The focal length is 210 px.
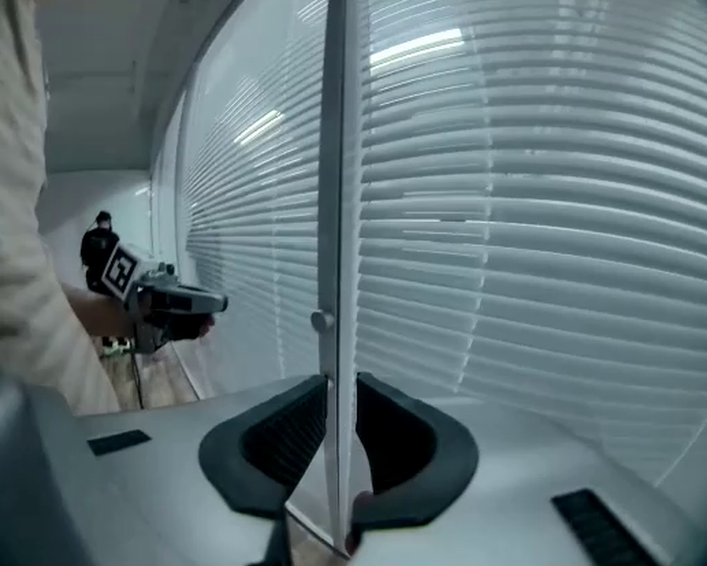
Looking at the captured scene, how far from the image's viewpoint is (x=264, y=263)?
41.8 centimetres

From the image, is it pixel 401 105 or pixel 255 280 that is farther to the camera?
pixel 255 280

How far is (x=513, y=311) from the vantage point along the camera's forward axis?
18.4 centimetres

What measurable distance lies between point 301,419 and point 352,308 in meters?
0.211

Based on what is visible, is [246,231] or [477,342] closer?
[477,342]

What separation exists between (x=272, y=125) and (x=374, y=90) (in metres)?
0.239

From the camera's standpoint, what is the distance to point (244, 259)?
47.1cm

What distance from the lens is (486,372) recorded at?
0.678ft

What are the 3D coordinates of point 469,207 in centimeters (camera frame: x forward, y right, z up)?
(19.2, 12.2, 7.8)

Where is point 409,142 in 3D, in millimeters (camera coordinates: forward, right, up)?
(211, 68, 165)

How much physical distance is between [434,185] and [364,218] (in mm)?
95

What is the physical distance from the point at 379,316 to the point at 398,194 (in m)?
0.157

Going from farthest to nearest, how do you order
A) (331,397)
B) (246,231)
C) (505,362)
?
(246,231)
(331,397)
(505,362)

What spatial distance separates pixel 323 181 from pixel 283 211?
13.9 centimetres

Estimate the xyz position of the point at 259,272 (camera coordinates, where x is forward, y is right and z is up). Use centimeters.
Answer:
(43.7, -21.3, 2.2)

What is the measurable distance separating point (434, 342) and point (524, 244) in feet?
0.480

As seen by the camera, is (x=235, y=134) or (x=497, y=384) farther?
(x=235, y=134)

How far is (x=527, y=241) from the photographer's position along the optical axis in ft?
0.548

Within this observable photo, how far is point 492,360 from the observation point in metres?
0.201

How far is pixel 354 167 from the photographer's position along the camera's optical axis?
0.816 ft

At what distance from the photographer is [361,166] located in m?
0.248

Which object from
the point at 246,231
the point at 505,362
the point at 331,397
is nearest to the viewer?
the point at 505,362

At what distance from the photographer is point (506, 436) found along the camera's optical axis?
0.195 m
